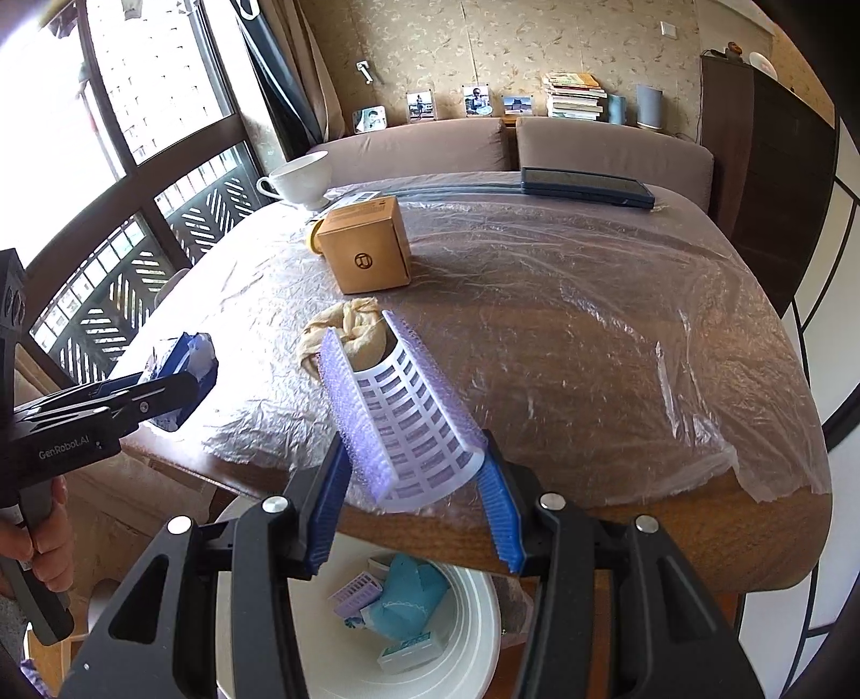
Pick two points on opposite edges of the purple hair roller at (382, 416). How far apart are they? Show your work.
Real span ≈ 4.4 cm
Edge pixels: (344, 440), (446, 378)
Span in the image = sqrt((446 - 344)^2 + (440 - 378)^2) = 119 px
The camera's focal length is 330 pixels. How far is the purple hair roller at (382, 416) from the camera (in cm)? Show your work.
Distance from the camera = focal length * real span / span in the image = 330 * 4.4 / 119 = 12.2 cm
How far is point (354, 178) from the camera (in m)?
1.352
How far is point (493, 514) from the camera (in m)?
0.091
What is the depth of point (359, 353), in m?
0.184
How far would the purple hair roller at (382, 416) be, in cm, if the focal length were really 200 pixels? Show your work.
Distance from the camera = focal length * real span / span in the image = 200 * 4.4 / 119 = 7.4 cm
